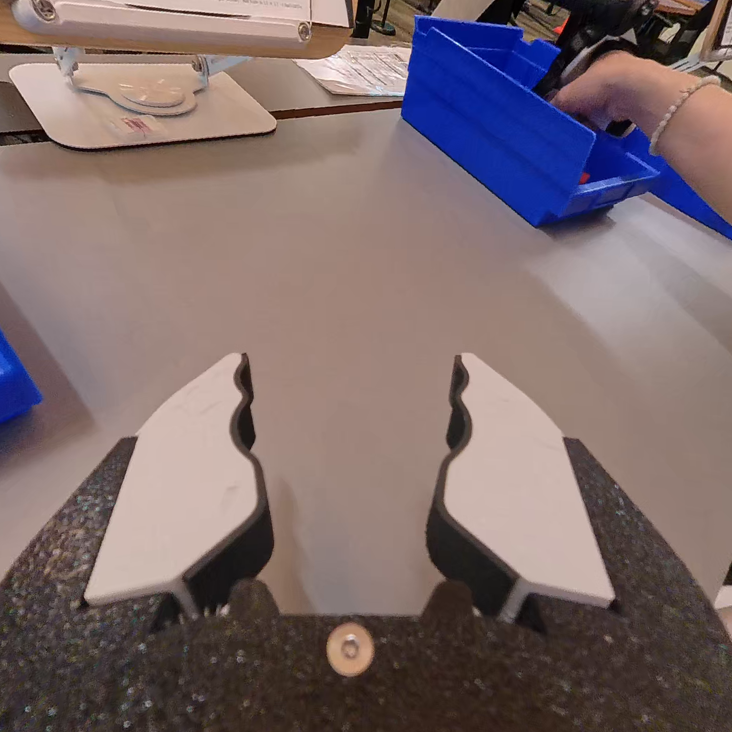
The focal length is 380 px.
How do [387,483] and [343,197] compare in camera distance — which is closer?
[387,483]

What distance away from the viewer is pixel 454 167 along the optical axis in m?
0.505

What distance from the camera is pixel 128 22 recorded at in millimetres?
271

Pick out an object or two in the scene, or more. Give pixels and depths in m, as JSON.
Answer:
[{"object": "grey table", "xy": [341, 250], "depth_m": 0.347}]

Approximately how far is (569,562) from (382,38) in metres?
4.322

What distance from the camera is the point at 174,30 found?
0.289 meters

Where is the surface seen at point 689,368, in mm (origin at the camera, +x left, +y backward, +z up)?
(-296, -365, -4)

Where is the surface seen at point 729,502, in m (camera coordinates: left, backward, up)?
(-0.259, -0.279, -0.099)

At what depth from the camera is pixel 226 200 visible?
1.153ft

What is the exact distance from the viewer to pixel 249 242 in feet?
1.063

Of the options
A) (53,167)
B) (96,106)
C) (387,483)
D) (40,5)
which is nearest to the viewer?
(387,483)

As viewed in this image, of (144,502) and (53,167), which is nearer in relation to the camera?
(144,502)

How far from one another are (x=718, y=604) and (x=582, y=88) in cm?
50.0

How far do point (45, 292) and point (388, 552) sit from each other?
27.0 cm

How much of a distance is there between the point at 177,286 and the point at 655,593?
11.71 inches

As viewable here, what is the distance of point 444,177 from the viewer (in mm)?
482

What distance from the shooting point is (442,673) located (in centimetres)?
4.5

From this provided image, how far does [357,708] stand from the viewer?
0.042 metres
